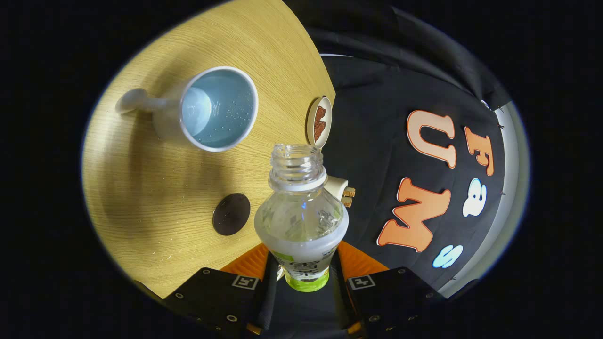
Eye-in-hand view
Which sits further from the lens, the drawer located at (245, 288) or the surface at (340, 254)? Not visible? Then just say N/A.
N/A
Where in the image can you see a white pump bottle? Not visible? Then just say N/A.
N/A
Give the pixel coordinates of a small plate. Not visible? Then just say N/A.
(319, 123)
